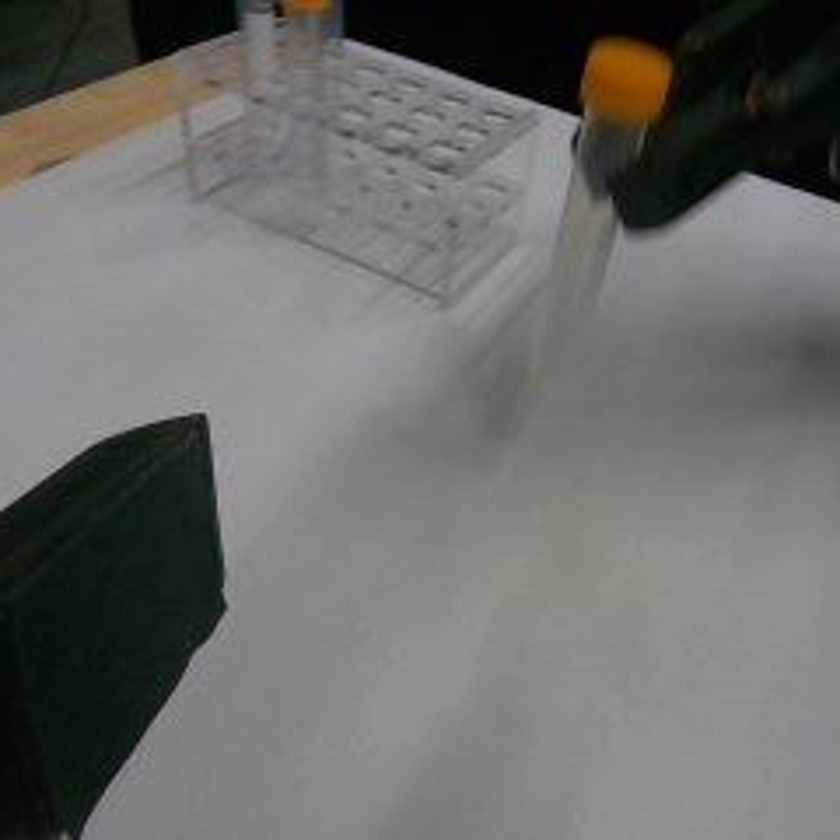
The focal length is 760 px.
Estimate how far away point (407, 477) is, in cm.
28.6
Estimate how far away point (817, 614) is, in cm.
27.1
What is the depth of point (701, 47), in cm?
21.9
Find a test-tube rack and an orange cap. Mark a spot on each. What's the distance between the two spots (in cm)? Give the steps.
Test-tube rack: pixel (428, 145), depth: about 33.3 cm
Orange cap: pixel (624, 78), depth: about 18.3 cm
Gap across the image: about 7.3 cm
Depth gap = 33.3 - 18.3 = 15.0 cm
Straight-line distance = sqrt(gap across the image^2 + depth gap^2) = sqrt(7.3^2 + 15.0^2) = 16.7 cm
